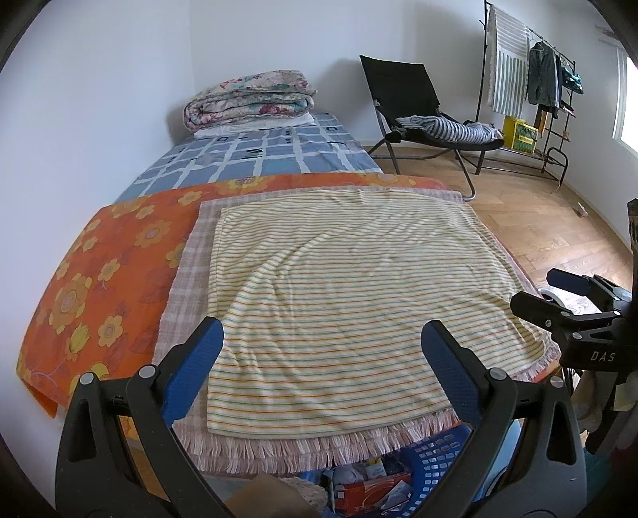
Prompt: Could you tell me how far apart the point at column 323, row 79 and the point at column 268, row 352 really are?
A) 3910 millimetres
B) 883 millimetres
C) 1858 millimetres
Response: C

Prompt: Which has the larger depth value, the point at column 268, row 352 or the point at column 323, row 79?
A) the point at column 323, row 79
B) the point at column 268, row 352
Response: A

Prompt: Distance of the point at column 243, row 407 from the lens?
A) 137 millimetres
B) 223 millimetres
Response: B

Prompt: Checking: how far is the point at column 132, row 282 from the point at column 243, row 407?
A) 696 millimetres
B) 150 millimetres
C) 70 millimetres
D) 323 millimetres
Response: D

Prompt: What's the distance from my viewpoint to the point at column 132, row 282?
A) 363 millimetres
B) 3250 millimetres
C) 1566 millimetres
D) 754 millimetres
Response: A

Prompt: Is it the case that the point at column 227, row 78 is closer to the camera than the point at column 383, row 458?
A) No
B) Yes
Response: A

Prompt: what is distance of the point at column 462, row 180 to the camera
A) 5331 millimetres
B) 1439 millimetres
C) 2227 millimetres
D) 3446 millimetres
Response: B

